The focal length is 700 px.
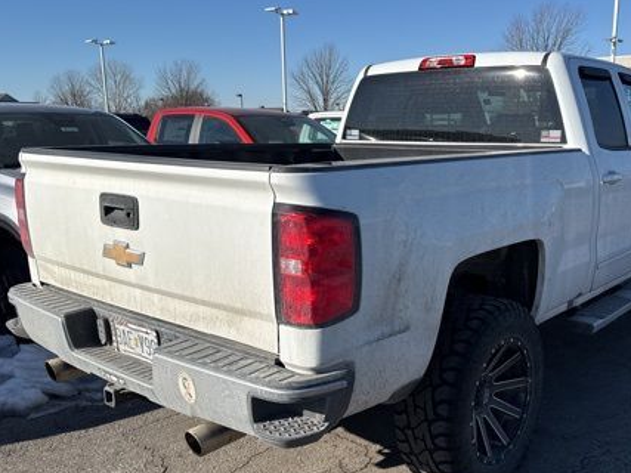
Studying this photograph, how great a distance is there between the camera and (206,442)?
2607 millimetres

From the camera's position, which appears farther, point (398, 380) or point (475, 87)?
point (475, 87)

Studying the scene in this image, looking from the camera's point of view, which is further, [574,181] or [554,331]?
[554,331]

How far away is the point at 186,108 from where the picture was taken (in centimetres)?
1018

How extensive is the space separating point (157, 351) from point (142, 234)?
1.63ft

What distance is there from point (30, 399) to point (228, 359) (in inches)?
93.8

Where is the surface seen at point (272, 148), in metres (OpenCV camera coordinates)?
(-0.28, -0.58, 4.72)

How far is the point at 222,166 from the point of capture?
2.54m

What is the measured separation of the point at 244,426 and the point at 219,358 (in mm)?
284

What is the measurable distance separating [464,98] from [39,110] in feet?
12.9

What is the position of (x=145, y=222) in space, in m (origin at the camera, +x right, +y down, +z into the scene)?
(-0.67, -0.05, 2.85)

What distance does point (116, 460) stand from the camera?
363cm

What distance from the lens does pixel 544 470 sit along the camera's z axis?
3357mm

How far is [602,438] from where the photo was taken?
12.1ft

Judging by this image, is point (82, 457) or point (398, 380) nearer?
point (398, 380)

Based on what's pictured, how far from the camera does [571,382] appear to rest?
450cm

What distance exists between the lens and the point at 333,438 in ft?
12.5

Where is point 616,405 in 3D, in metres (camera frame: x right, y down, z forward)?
(1.85, 1.04, 4.10)

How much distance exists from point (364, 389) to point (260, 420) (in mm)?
393

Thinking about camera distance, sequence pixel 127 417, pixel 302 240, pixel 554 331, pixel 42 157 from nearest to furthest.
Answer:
pixel 302 240, pixel 42 157, pixel 127 417, pixel 554 331

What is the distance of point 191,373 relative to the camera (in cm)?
250

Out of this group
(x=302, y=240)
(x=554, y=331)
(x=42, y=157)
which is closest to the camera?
(x=302, y=240)

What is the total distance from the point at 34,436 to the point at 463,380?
8.12 feet
